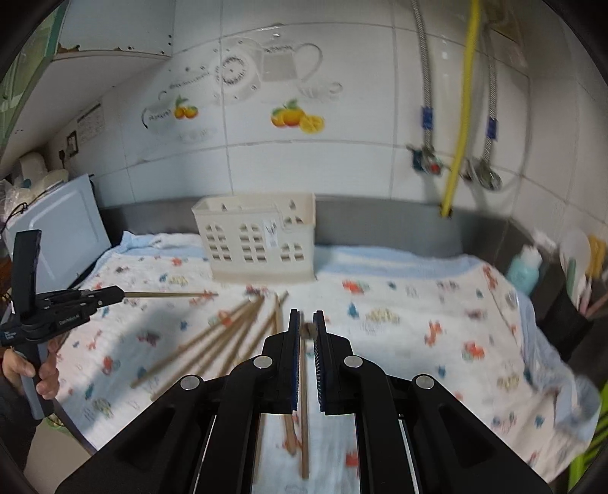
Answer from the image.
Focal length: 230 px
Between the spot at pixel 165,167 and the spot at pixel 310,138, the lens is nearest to the spot at pixel 310,138.
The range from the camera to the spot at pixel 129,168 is 469 millimetres.
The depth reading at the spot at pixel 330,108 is 357 millimetres.
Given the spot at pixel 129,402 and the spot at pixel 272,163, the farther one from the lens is the spot at pixel 272,163.
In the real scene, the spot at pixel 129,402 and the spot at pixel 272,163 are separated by 477 millimetres, point to point.
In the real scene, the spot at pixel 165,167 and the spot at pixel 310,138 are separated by 350 millimetres, point to point.
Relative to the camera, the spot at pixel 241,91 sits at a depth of 354 millimetres.
